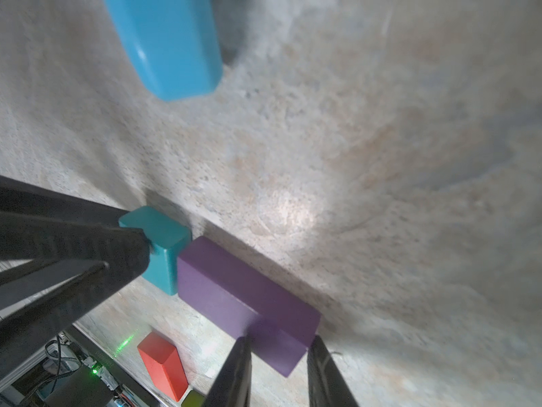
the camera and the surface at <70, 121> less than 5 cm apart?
nope
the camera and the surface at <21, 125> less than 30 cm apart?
yep
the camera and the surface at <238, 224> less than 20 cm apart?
yep
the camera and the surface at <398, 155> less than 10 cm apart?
yep
